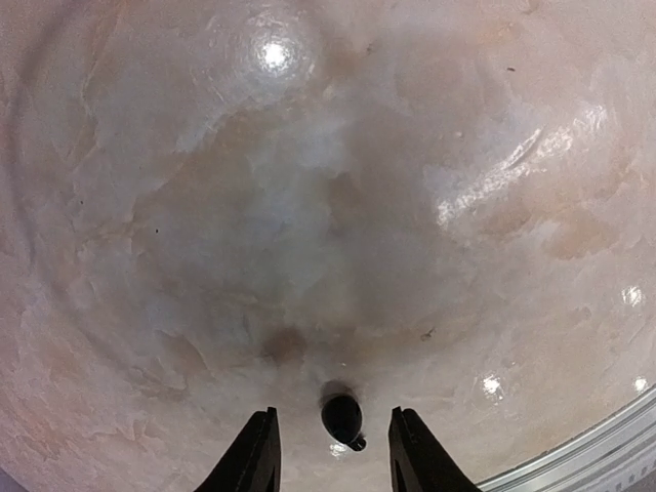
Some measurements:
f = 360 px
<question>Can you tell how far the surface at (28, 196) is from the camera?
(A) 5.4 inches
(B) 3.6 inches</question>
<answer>B</answer>
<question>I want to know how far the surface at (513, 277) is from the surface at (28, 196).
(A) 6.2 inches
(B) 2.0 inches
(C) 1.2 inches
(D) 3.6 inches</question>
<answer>A</answer>
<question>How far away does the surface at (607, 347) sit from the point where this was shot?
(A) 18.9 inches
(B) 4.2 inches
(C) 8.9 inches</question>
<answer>B</answer>
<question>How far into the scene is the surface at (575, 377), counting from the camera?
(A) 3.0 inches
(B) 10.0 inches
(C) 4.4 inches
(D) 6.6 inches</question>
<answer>C</answer>
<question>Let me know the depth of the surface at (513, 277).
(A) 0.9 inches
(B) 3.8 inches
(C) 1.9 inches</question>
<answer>B</answer>
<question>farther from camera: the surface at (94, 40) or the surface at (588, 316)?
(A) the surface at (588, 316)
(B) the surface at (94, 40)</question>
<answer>A</answer>
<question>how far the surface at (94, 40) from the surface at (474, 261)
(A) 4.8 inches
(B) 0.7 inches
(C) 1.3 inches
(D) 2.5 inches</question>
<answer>A</answer>
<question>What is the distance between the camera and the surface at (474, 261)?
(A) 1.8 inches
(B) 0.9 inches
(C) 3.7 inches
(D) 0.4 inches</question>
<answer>C</answer>
